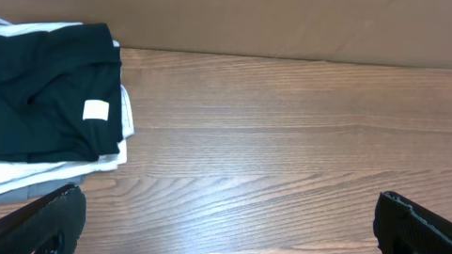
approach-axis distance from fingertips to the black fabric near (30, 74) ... 12.5 inches
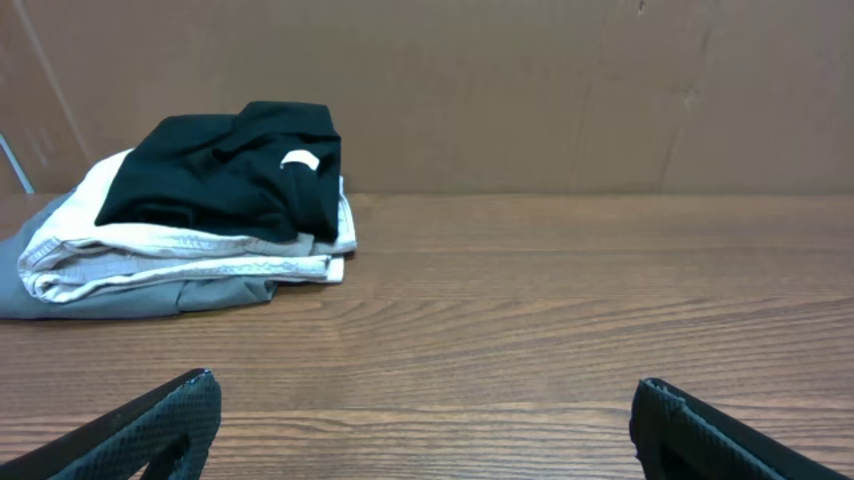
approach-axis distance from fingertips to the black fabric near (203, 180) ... 12.4 inches
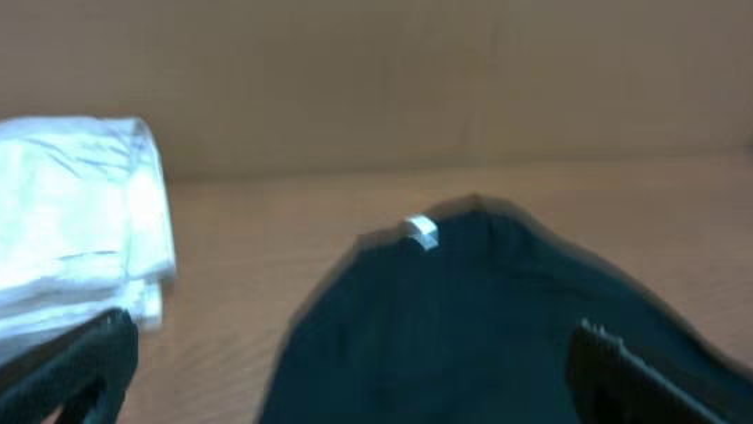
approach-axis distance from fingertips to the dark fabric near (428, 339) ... 9.5 inches
